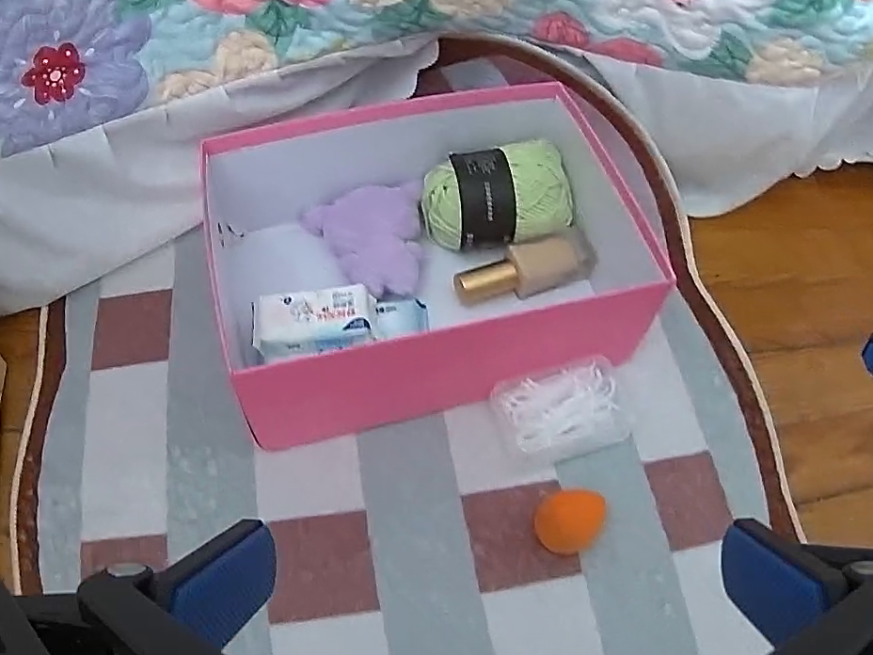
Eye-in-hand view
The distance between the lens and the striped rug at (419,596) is 42.0 centimeters.
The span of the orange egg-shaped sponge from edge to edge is 4.4 centimeters.
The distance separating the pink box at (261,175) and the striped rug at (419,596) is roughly 32.7 centimeters.
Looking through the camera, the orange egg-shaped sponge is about 42.5 centimeters away.
